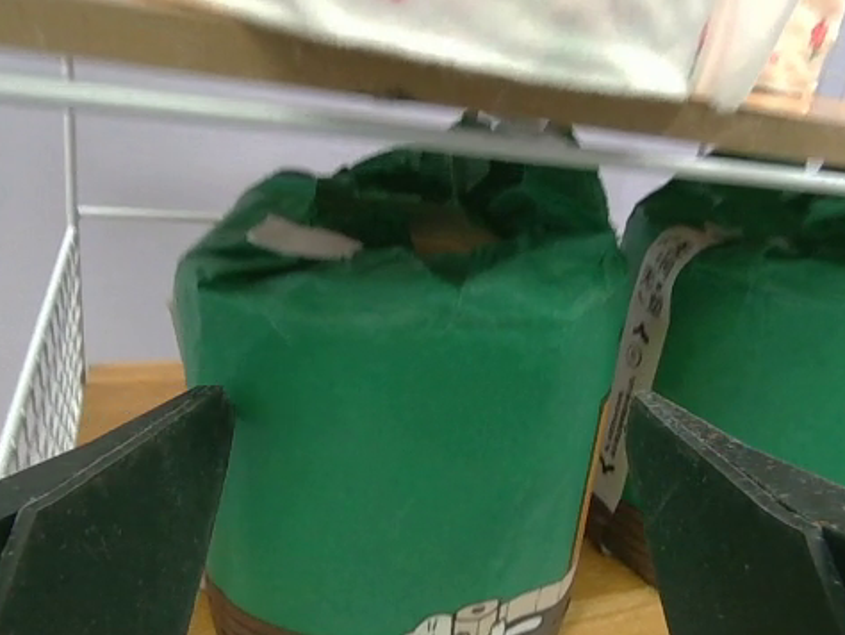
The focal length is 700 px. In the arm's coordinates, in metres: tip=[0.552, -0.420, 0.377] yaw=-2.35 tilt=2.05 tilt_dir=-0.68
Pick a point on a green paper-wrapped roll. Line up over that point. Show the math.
Green paper-wrapped roll: pixel (418, 393)
Going straight down, the gripper lands at: (418, 410)
Error right in the image ≈ -0.001 m
Error up in the image ≈ 0.000 m
Image right, in the arm's axes = (cos(yaw), sin(yaw)) = (cos(-2.35), sin(-2.35)) = (-0.703, -0.711)
Image up, in the arm's axes = (-sin(yaw), cos(yaw)) = (0.711, -0.703)
Move = error right × image right + error up × image up = -0.001 × (-0.703, -0.711) + 0.000 × (0.711, -0.703) = (0.001, 0.001) m
New position = tip + move = (0.552, -0.420) + (0.001, 0.001) = (0.553, -0.419) m
Length of the move = √(0.001² + 0.001²) = 0.001 m
Lined up before the move (within 0.02 m)? 0.001 < 0.02, so yes
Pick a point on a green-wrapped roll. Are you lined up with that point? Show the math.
Green-wrapped roll: pixel (819, 332)
Going straight down, the gripper lands at: (418, 410)
Error right in the image ≈ 0.110 m
Error up in the image ≈ 0.051 m
Image right, in the arm's axes = (cos(yaw), sin(yaw)) = (cos(-2.35), sin(-2.35)) = (-0.703, -0.711)
Image up, in the arm's axes = (-sin(yaw), cos(yaw)) = (0.711, -0.703)
Move = error right × image right + error up × image up = 0.110 × (-0.703, -0.711) + 0.051 × (0.711, -0.703) = (-0.041, -0.114) m
New position = tip + move = (0.552, -0.420) + (-0.041, -0.114) = (0.511, -0.534) m
Length of the move = √((-0.041)² + (-0.114)²) = 0.121 m
Lined up (within 0.02 m)? 0.121 ≥ 0.02, so no
